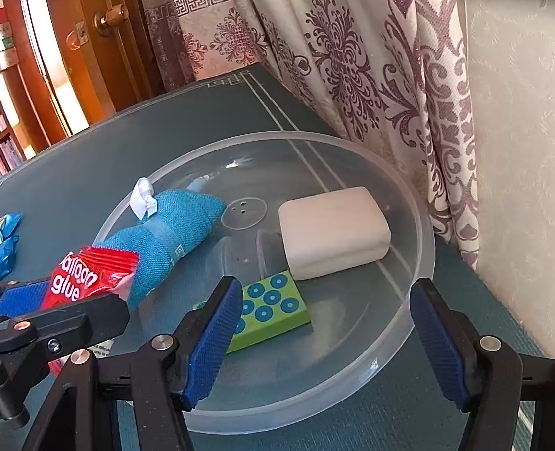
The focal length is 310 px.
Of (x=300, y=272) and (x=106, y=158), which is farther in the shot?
(x=106, y=158)

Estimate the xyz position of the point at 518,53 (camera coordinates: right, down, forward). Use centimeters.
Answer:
(8.9, -6.5, 7.4)

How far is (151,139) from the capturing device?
396 mm

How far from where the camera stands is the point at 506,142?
103mm

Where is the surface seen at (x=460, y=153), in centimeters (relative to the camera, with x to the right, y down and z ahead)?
(8.3, -3.2, 11.8)

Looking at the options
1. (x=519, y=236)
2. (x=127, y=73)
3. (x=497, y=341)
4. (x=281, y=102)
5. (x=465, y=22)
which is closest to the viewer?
(x=497, y=341)

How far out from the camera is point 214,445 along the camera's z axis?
0.398 ft

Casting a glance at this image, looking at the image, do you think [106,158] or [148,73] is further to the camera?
[148,73]

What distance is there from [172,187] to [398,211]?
182 mm

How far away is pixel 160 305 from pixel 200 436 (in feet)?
0.30

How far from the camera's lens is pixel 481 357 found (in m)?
0.06

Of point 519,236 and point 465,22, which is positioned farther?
point 519,236

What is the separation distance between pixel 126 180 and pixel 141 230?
18.5cm

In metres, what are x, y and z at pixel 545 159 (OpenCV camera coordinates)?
(0.106, -0.025, 0.084)

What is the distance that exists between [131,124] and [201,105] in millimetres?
144

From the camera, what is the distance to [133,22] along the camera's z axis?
687mm

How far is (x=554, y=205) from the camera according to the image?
3.44 inches

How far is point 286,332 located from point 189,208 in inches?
4.10

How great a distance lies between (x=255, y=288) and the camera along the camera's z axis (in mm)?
169

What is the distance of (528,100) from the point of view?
0.08 meters

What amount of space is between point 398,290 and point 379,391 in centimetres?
6.1

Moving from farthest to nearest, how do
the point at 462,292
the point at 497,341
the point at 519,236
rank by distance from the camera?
1. the point at 462,292
2. the point at 519,236
3. the point at 497,341

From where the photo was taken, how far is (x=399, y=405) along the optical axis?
11.6 cm
